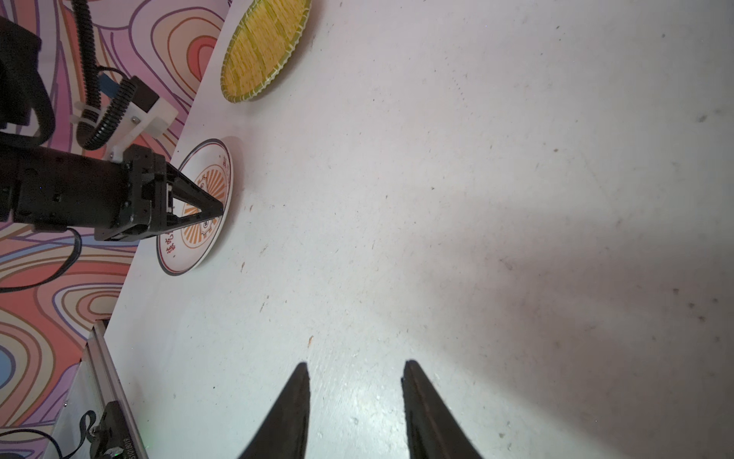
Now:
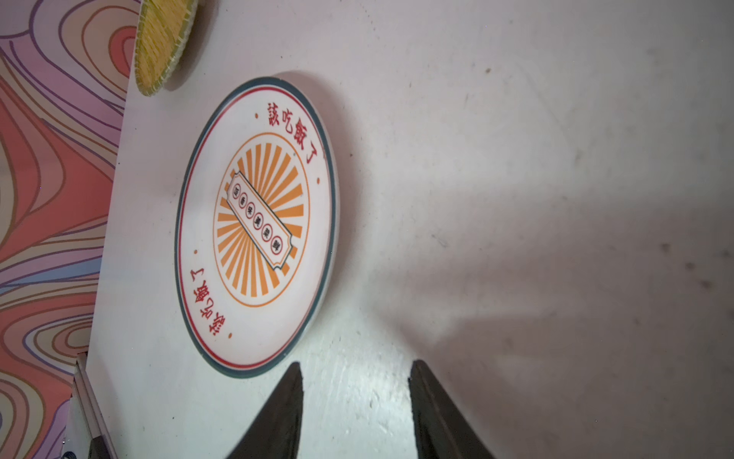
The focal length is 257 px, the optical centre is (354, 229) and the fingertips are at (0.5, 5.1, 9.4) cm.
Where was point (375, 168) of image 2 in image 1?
[454, 202]
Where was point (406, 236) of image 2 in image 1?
[477, 257]
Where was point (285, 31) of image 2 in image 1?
[379, 81]
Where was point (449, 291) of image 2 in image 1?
[511, 302]
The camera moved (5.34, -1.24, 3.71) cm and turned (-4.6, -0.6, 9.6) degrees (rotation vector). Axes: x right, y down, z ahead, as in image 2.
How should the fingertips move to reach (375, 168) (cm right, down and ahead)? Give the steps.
Match in image 1: (454, 202)
Lens distortion: small
Without the rotation = (454, 202) rotated by (4.6, 0.6, -9.6) degrees = (451, 164)
Parallax in x = 451 - 375 = 76 px
Pixels from centre = 451 - 354 = 97 px
Depth = (focal length · move right - pixels from centre · move ahead) / parallax = (257 · 5.34 - 97 · 3.71) / 76 = (1372.38 - 359.87) / 76 = 1012.51 / 76 = 13.3 cm
Right of the camera ≈ 1.1 cm
Down from the camera ≈ -2.9 cm
Offset = (right, down, depth) - fingertips = (1.1, -2.9, 13.3) - (0.5, 5.1, 9.4) = (0.6, -8.0, 3.9) cm
Would closing now pinch that exact spot? no
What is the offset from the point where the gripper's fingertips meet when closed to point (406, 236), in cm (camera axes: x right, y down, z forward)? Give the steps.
Match in image 1: (477, 257)
Lens distortion: small
Without the rotation = (477, 257) rotated by (4.6, 0.6, -9.6) degrees = (481, 215)
Parallax in x = 481 - 406 = 75 px
Pixels from centre = 481 - 354 = 127 px
Depth = (focal length · move right - pixels from centre · move ahead) / parallax = (257 · 5.34 - 127 · 3.71) / 75 = (1372.38 - 471.17) / 75 = 901.21 / 75 = 12.0 cm
Right of the camera = (x - centre x) · depth / focal length = (406 - 354) · 12.0 / 257 = 2.4 cm
Down from the camera = (y - centre y) · depth / focal length = (236 - 229) · 12.0 / 257 = 0.3 cm
Offset = (right, down, depth) - fingertips = (2.4, 0.3, 12.0) - (0.5, 5.1, 9.4) = (1.9, -4.8, 2.6) cm
Would closing now pinch that exact spot? no
